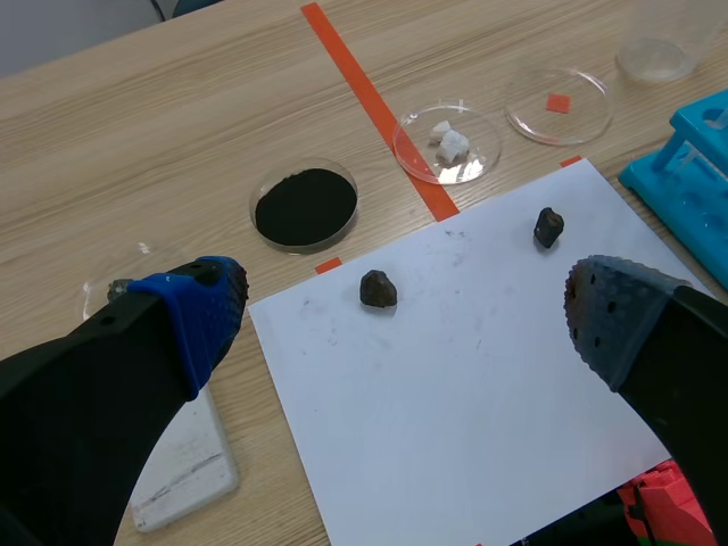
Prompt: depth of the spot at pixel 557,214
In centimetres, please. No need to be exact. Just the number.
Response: 33

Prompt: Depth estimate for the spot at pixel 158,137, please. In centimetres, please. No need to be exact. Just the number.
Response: 43

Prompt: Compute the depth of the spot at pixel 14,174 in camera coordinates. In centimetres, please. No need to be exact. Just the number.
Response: 42

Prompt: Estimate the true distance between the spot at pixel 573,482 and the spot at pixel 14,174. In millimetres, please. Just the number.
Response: 534

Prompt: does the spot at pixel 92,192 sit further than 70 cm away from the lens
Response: No.

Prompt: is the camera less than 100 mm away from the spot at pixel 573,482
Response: No.

